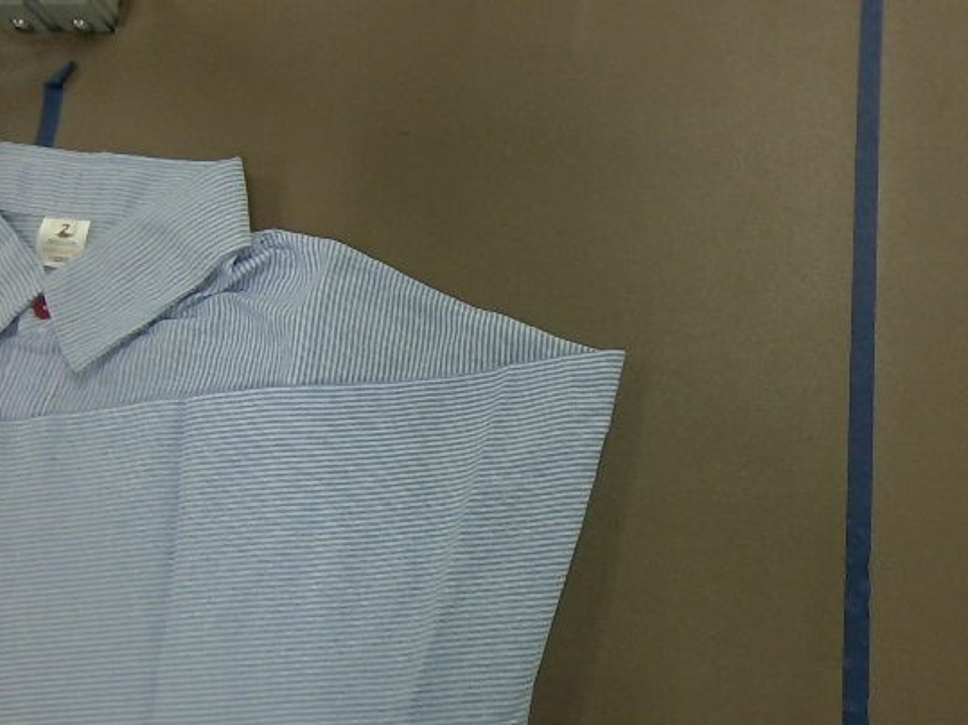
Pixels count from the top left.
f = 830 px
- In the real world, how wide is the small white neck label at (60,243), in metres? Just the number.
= 0.025
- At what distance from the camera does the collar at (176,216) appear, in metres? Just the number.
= 0.385
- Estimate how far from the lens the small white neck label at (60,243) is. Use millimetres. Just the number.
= 399
